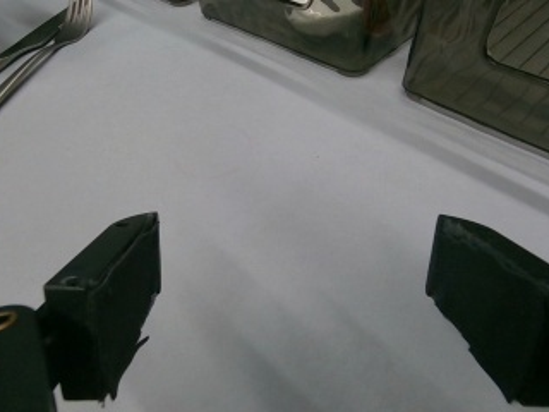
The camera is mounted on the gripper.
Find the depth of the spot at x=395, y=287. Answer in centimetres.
13.3

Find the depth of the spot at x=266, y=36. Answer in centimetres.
24.6

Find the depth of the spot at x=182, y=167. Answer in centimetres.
18.0

